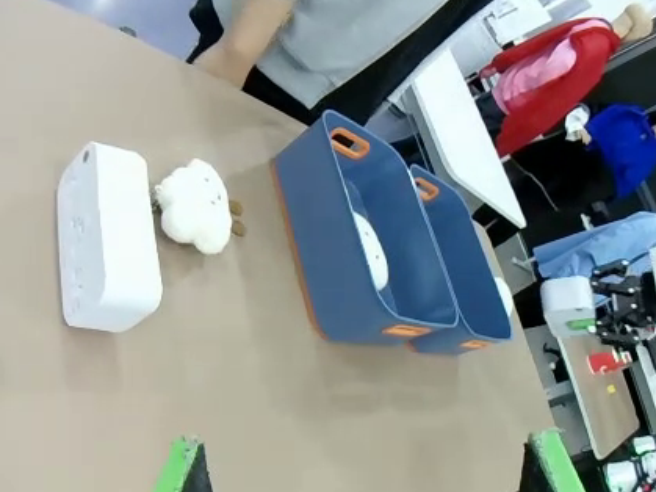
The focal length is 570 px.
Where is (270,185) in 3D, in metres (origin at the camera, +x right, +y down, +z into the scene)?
(-0.071, -0.074, 0.688)

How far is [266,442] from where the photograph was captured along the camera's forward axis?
495mm

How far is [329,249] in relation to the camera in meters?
0.623

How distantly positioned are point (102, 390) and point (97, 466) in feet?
0.190

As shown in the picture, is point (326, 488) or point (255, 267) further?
point (255, 267)

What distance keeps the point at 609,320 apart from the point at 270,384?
534 mm

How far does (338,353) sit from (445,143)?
3.469 ft

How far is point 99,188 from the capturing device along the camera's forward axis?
384 millimetres

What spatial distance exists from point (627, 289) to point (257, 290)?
536 mm

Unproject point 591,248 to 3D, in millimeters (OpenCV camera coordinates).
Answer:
(1170, -6, 2351)

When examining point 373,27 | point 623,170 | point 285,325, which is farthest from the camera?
point 623,170

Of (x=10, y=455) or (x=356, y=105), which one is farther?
(x=356, y=105)

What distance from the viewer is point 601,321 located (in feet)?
2.591

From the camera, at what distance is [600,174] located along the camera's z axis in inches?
128.12

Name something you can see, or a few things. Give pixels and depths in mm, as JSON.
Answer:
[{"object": "worktop", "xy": [27, 401], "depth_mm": 341}]

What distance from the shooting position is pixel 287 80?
85.5 centimetres

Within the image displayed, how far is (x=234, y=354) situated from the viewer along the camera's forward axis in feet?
1.697

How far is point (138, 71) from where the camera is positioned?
1.925 ft
